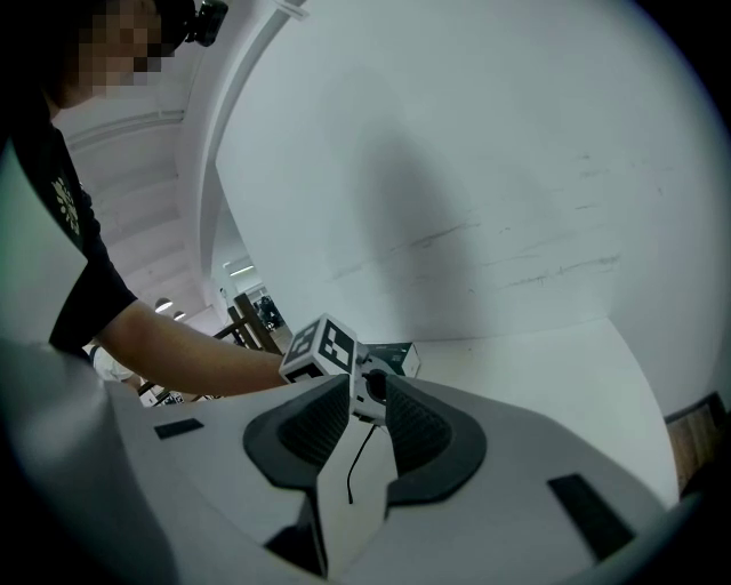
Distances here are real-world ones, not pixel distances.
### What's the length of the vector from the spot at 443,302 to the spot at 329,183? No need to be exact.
about 46 cm

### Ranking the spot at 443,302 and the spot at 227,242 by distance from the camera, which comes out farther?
the spot at 227,242

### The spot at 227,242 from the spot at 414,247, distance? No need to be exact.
about 469 cm

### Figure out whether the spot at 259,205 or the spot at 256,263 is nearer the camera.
the spot at 259,205

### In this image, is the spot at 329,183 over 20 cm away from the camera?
yes

